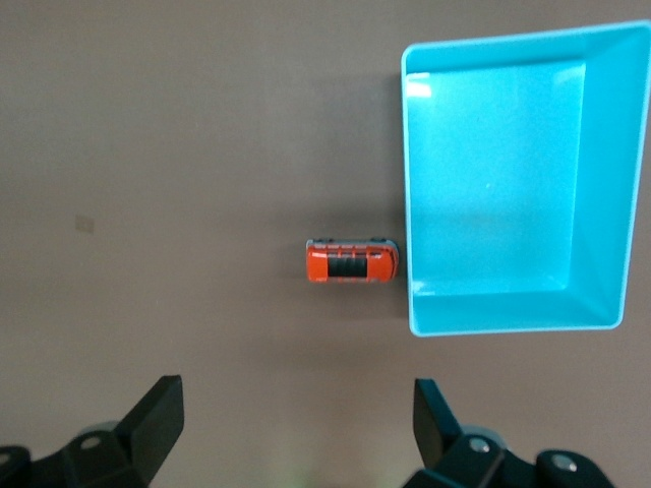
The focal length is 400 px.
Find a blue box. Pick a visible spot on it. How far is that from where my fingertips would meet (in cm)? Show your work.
Where the fingertips would meet: pixel (302, 388), depth ≈ 16.4 cm
Blue box: pixel (525, 124), depth ≈ 48.8 cm
Ahead = object depth - fingertip depth = 48.8 - 16.4 = 32.4 cm
Right of the fingertips ≈ 25.7 cm
Down from the fingertips ≈ -21.1 cm
Total distance = √(ahead² + right² + down²) = √(32.4² + 25.7² + (-21.1)²) = 46.4 cm
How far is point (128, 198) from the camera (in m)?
0.554
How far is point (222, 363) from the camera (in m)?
0.607
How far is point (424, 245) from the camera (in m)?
0.537
